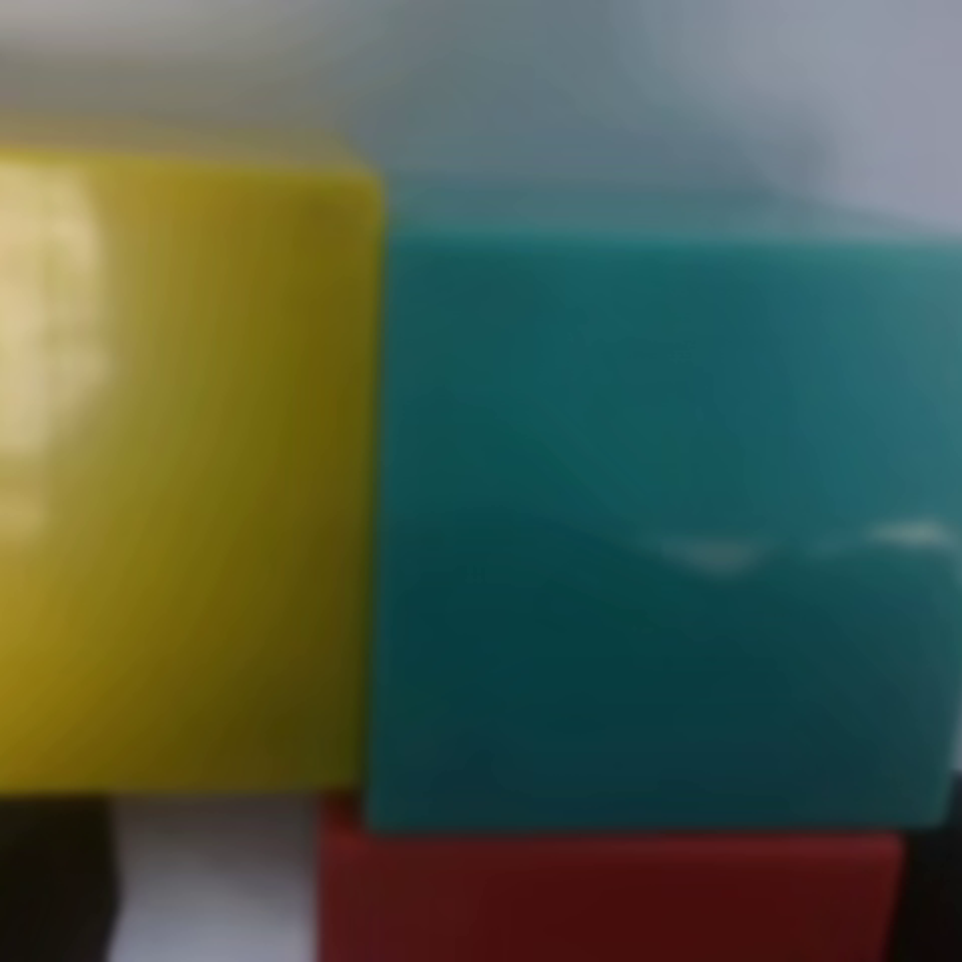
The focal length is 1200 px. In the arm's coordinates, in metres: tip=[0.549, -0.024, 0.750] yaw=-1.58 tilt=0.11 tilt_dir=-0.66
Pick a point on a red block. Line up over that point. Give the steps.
Red block: at (608, 892)
Going straight down, the gripper lands at: (447, 798)
Gap right in the image ≈ 0.010 m
Gap up in the image ≈ 0.008 m, ignoring height (the point only appears below the landing spot because of the viewpoint)
Image right, in the arm's axes = (cos(yaw), sin(yaw)) = (cos(-1.58), sin(-1.58)) = (-0.009, -1.000)
Image up, in the arm's axes = (-sin(yaw), cos(yaw)) = (1.000, -0.009)
Move = gap right × image right + gap up × image up = 0.010 × (-0.009, -1.000) + 0.008 × (1.000, -0.009) = (0.008, -0.010) m
New position = tip + move = (0.549, -0.024) + (0.008, -0.010) = (0.557, -0.034) m
Length of the move = √(0.008² + (-0.010)²) = 0.013 m
Lined up to begin with (within 0.02 m)? 0.013 < 0.02, so yes
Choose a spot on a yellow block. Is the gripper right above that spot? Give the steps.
Yellow block: at (67, 463)
Going straight down, the gripper lands at: (447, 798)
Gap right in the image ≈ -0.028 m
Gap up in the image ≈ 0.043 m
Image right, in the arm's axes = (cos(yaw), sin(yaw)) = (cos(-1.58), sin(-1.58)) = (-0.009, -1.000)
Image up, in the arm's axes = (-sin(yaw), cos(yaw)) = (1.000, -0.009)
Move = gap right × image right + gap up × image up = -0.028 × (-0.009, -1.000) + 0.043 × (1.000, -0.009) = (0.043, 0.028) m
New position = tip + move = (0.549, -0.024) + (0.043, 0.028) = (0.592, 0.004) m
Length of the move = √(0.043² + 0.028²) = 0.051 m
Lined up (within 0.02 m)? 0.051 ≥ 0.02, so no
